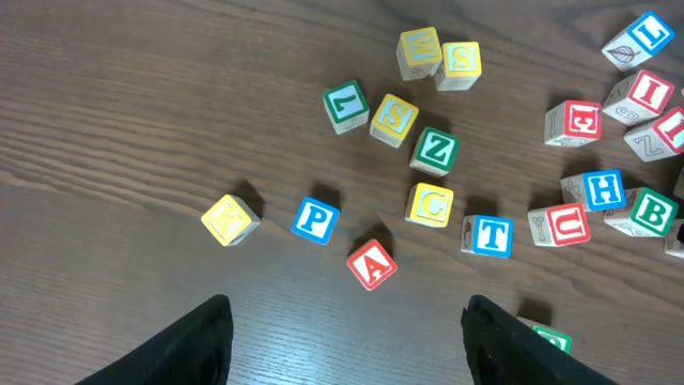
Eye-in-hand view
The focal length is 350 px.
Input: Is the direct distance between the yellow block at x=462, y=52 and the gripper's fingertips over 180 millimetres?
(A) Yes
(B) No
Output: A
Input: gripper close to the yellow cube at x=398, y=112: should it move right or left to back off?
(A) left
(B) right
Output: A
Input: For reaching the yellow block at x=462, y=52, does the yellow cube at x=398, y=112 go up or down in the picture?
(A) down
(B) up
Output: B
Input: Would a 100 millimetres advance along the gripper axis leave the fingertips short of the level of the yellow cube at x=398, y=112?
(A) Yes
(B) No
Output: A
